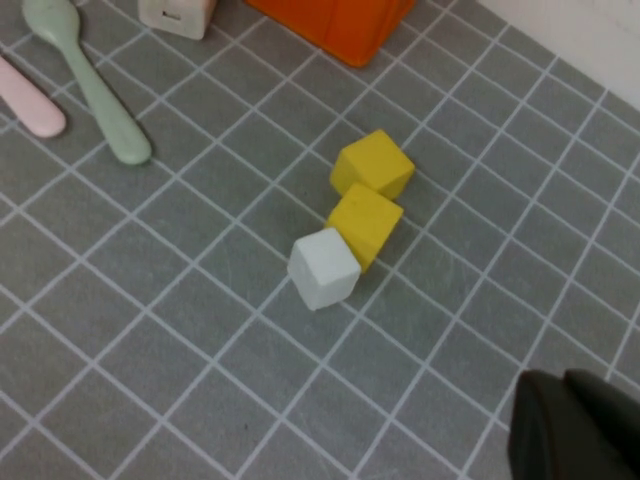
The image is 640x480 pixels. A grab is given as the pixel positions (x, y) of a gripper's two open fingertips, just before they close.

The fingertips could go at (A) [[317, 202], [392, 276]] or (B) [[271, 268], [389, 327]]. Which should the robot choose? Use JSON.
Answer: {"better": "A", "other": "off_balance"}

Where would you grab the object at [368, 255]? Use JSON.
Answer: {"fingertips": [[314, 212], [399, 252]]}

